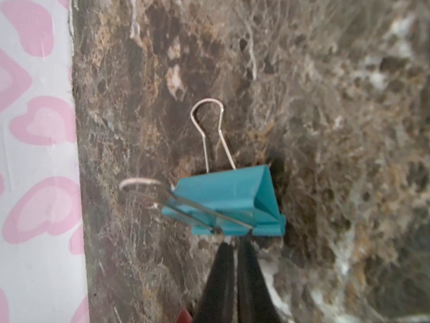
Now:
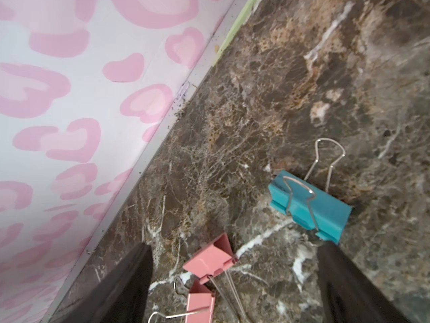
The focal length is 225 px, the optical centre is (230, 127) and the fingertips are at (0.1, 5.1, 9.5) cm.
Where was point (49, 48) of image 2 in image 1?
out of view
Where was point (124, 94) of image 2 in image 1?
out of view
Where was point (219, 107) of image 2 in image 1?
[101, 160]
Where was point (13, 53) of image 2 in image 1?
out of view
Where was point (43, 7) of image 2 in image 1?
out of view
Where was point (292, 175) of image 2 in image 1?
[193, 177]
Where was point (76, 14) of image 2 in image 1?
out of view
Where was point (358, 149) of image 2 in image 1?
[231, 88]
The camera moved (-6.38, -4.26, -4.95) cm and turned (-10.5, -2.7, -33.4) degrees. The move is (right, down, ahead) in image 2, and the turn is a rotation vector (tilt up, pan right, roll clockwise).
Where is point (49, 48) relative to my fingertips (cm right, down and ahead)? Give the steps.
Match in image 1: out of view, so can't triangulate
Depth by eye ≈ 17.0 cm
Right of the camera ≈ -13.8 cm
Down from the camera ≈ -5.5 cm
From the fingertips = (right, down, depth) − fingertips = (-13.8, -5.5, 17.0) − (0.1, 5.1, 9.5) = (-13.9, -10.6, 7.5) cm
Between the fingers? no
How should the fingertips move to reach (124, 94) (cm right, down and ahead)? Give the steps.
Match in image 1: out of view, so can't triangulate
Depth by eye ≈ 23.6 cm
Right of the camera ≈ -11.2 cm
Down from the camera ≈ -3.2 cm
From the fingertips = (right, down, depth) − fingertips = (-11.2, -3.2, 23.6) − (0.1, 5.1, 9.5) = (-11.3, -8.3, 14.1) cm
Between the fingers? no
